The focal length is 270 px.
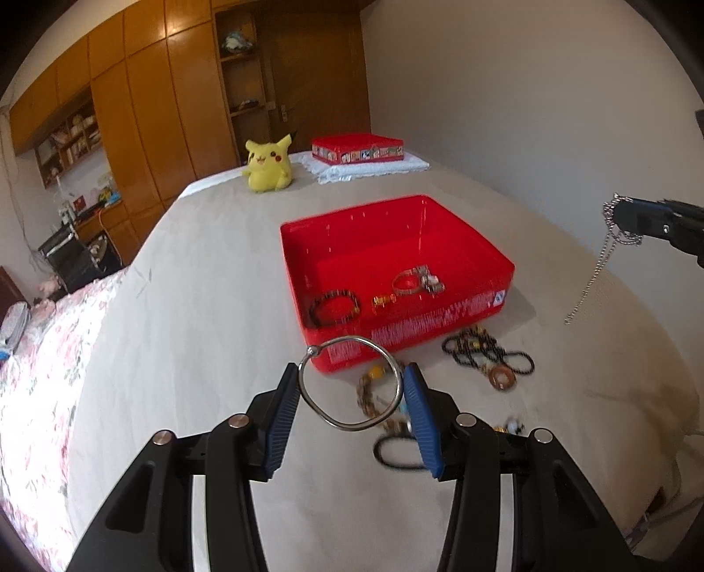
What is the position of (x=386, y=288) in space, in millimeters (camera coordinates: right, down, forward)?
(46, -14, 360)

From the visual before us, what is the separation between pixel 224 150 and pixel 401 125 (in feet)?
4.703

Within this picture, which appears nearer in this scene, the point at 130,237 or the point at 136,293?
the point at 136,293

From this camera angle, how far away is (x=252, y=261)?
43.6cm

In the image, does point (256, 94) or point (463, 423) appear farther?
point (256, 94)

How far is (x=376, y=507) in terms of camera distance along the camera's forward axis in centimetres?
16.9

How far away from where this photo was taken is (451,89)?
1151 mm

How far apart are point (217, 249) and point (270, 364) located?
31.6 centimetres

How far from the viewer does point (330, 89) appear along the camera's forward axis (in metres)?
2.052

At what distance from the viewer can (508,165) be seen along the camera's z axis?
1052mm

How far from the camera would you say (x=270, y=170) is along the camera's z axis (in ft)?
2.095

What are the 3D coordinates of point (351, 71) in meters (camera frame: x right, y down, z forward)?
(-0.007, -2.260, 1.958)

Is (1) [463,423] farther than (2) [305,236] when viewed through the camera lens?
No

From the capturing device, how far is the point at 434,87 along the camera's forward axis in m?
1.265

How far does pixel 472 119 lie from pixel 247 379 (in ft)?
5.188

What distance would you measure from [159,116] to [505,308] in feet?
7.732

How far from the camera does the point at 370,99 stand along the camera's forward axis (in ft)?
7.136

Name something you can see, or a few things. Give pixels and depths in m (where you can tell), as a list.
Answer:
- yellow plush toy (266, 165): 0.621 m
- wooden bead bracelet (374, 387)
- gold charm (383, 300): 0.336 m
- red box (466, 240): 0.353 m
- dark bead bracelet (335, 306)
- silver bangle (352, 421)
